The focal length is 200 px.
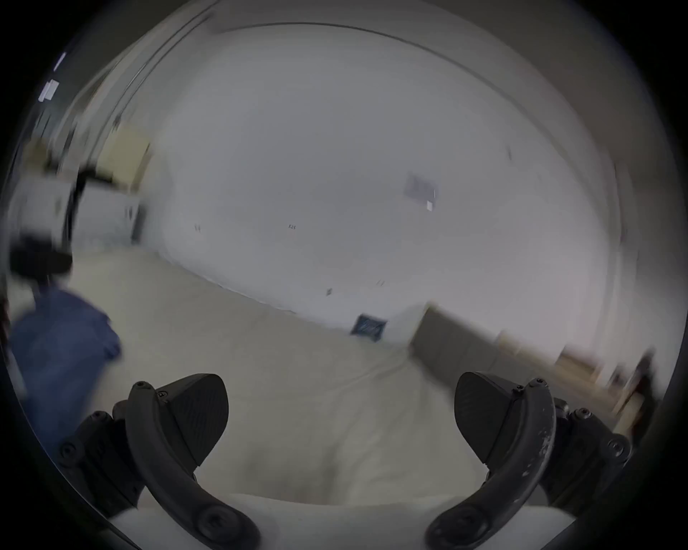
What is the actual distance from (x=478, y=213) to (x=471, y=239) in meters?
0.205

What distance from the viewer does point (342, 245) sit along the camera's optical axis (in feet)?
3.851

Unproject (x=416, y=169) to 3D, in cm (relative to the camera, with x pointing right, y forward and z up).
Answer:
(47.0, 115.0, 68.9)

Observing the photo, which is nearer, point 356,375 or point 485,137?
point 356,375

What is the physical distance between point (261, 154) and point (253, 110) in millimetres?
418

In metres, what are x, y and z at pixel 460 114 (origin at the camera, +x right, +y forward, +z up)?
(0.928, 1.112, 1.288)

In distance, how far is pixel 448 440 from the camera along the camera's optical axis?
15.45 inches

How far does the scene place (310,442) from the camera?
1.064ft

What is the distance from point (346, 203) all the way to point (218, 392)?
1.182 meters

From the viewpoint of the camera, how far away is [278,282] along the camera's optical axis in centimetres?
116.7

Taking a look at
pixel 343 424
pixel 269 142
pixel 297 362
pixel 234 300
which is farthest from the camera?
pixel 269 142

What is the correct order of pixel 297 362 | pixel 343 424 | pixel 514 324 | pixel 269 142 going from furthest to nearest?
1. pixel 514 324
2. pixel 269 142
3. pixel 297 362
4. pixel 343 424

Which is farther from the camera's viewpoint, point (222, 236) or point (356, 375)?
point (222, 236)

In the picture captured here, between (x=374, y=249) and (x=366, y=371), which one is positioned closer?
(x=366, y=371)

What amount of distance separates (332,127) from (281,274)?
3.284ft

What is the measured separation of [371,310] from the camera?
3.995ft

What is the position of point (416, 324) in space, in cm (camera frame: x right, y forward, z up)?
(47.1, 124.5, -31.8)

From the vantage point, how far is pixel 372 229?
1176 millimetres

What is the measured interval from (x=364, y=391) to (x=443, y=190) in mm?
1257

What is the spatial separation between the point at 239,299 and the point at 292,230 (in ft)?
1.613

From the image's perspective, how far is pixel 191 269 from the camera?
3.458ft

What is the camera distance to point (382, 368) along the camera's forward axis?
2.525 feet

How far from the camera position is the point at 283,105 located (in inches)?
41.36
